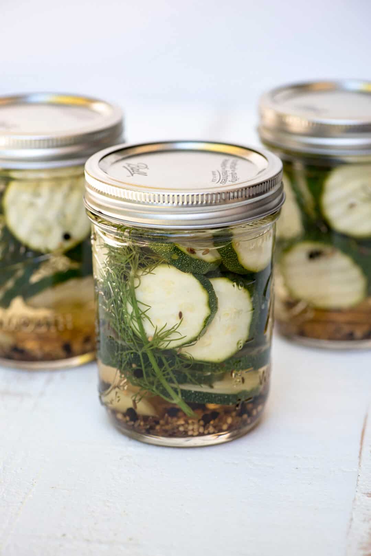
Set the gripper width for the fresh dill sprig: how wide is it, in cm? -> About 3.9cm
how long is the thing, the mason jar at column 183, row 286
Use cm. -> About 14.3cm
Please check if the mason jar at column 183, row 286's width goes beyond 4cm. Return a boolean. -> True
what depth is the ridged metal band at column 183, row 201 at
Use cm. -> About 52.2cm
